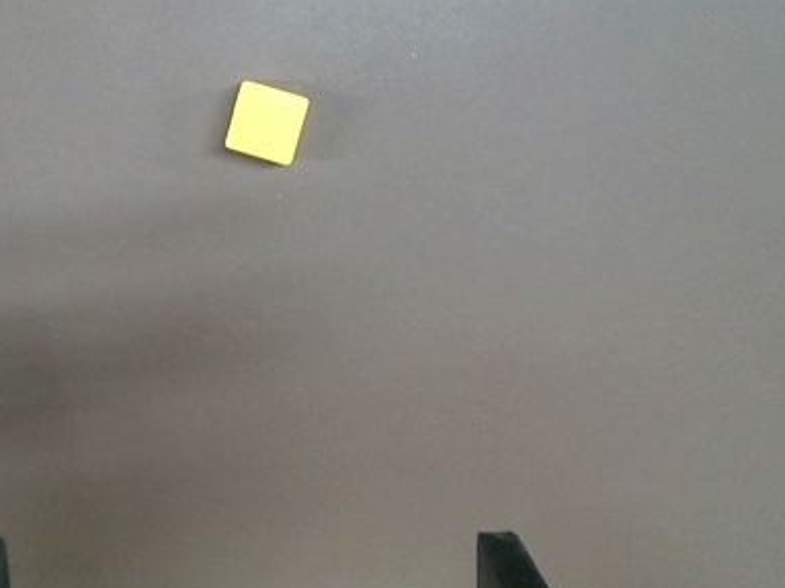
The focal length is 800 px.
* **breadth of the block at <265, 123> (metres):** 0.055
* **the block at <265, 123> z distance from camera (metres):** 0.588
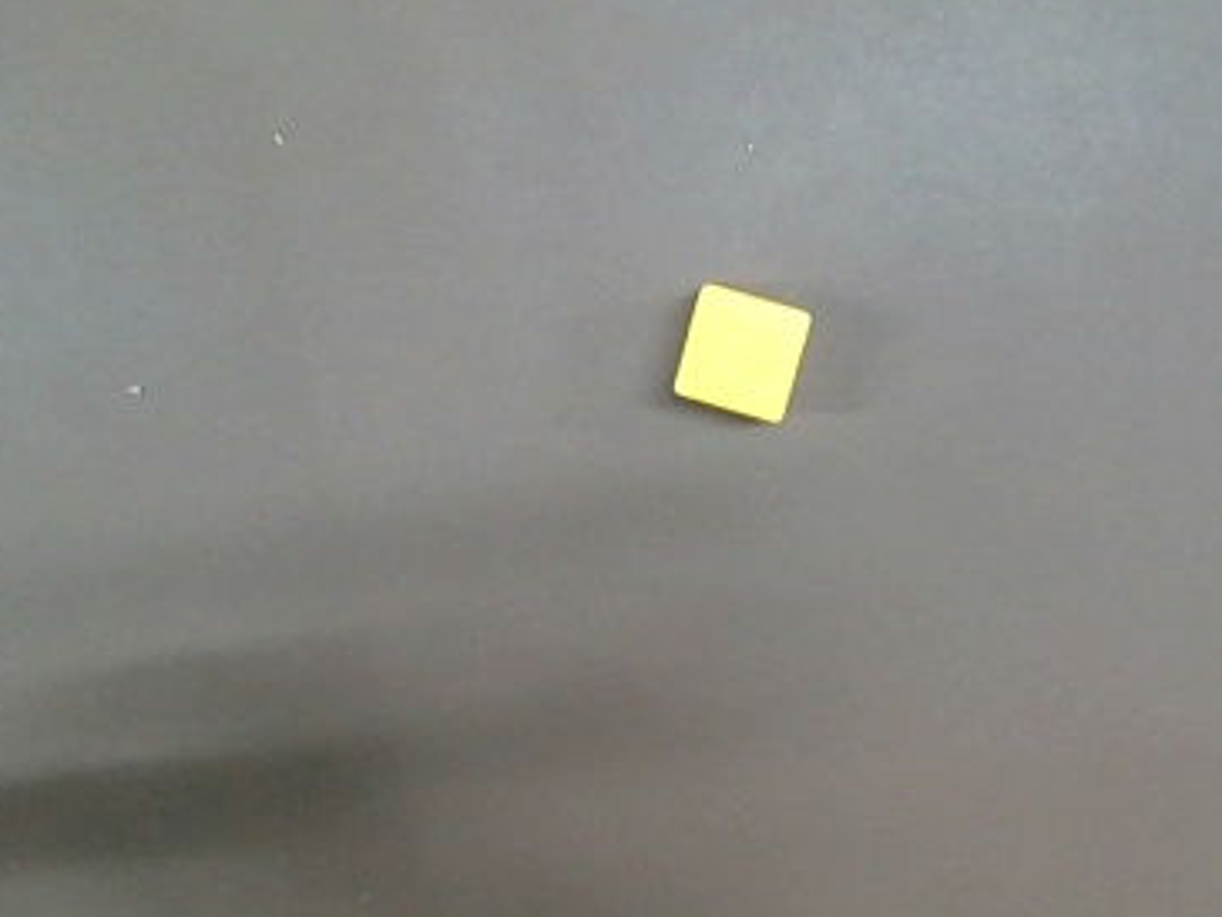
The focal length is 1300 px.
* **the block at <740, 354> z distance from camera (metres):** 0.587
